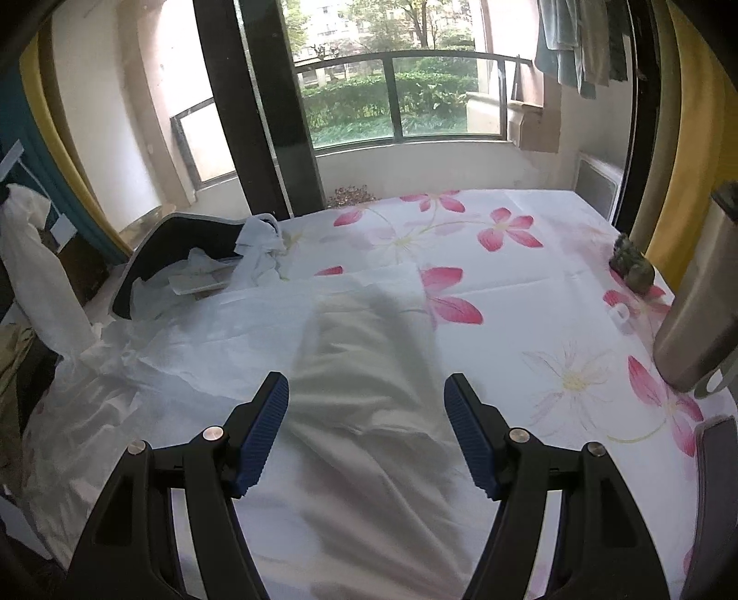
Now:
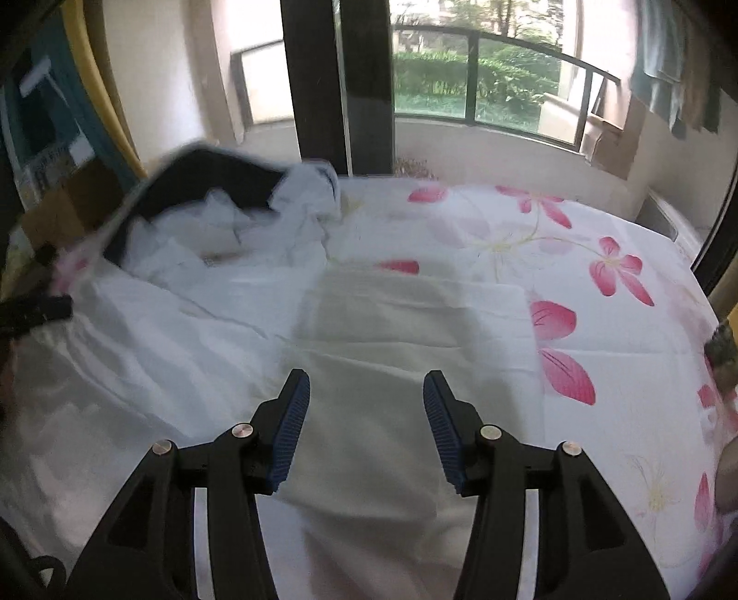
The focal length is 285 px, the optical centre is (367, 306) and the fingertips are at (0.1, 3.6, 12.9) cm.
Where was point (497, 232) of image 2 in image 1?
[401, 231]
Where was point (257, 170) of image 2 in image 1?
[221, 226]
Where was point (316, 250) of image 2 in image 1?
[272, 274]
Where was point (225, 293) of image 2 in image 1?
[211, 314]
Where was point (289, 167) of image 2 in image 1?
[243, 220]
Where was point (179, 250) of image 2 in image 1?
[175, 294]
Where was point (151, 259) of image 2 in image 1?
[154, 306]
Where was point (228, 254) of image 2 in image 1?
[210, 290]
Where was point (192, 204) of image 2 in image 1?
[179, 263]
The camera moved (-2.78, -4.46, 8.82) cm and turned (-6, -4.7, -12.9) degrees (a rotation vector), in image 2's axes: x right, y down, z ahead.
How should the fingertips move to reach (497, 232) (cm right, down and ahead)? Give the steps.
In image 1: (401, 231)
Lens distortion: too large to triangulate
Depth by eye ≈ 23.4 cm
Right of the camera ≈ 11.8 cm
Down from the camera ≈ -6.8 cm
From the fingertips = (right, down, depth) - fingertips = (11.8, -6.8, 23.4) - (0.1, 3.6, 12.9) = (11.7, -10.4, 10.5) cm
If I closed now, would that point be between the fingertips? no
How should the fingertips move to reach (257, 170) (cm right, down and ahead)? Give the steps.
In image 1: (221, 226)
Lens distortion: too large to triangulate
Depth by eye ≈ 21.9 cm
Right of the camera ≈ -9.8 cm
Down from the camera ≈ -12.2 cm
From the fingertips = (right, down, depth) - fingertips = (-9.8, -12.2, 21.9) - (0.1, 3.6, 12.9) = (-9.9, -15.8, 9.0) cm
If I closed now, would that point be between the fingertips? no
